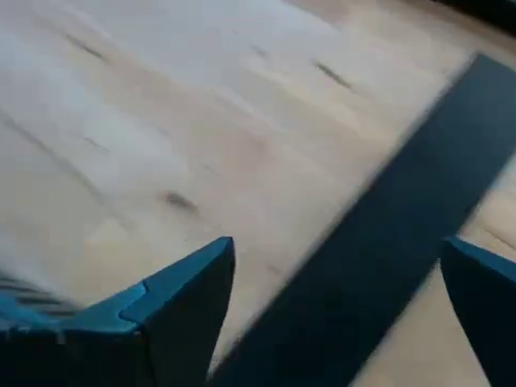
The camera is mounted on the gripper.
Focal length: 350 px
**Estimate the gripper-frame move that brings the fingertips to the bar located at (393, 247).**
It's 32 mm right, 31 mm down and 59 mm forward.

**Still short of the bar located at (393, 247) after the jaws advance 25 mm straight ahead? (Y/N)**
Y

